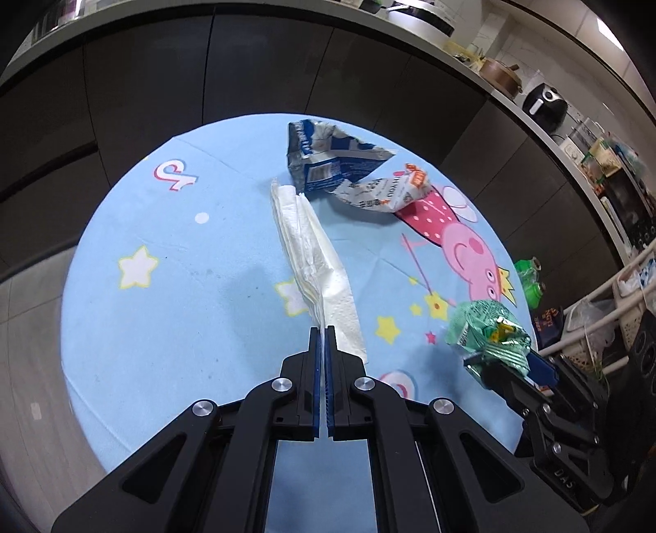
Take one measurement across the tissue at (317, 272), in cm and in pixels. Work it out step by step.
Actual span ~ 3.0 cm
Endpoints: (296, 282), (341, 263)
Apparent span = sqrt((341 - 296)**2 + (282 - 263)**2) = 49 px
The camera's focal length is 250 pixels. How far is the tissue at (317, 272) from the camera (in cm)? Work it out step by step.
Distance from the camera = focal length * actual span / apparent span = 250 * 3.0 / 49 = 15.3 cm
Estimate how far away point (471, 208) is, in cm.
35.8
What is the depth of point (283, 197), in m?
0.145
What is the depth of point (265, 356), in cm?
16.5
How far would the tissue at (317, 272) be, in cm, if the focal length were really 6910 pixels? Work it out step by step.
Distance from the camera = focal length * actual span / apparent span = 6910 * 3.0 / 49 = 423.1 cm
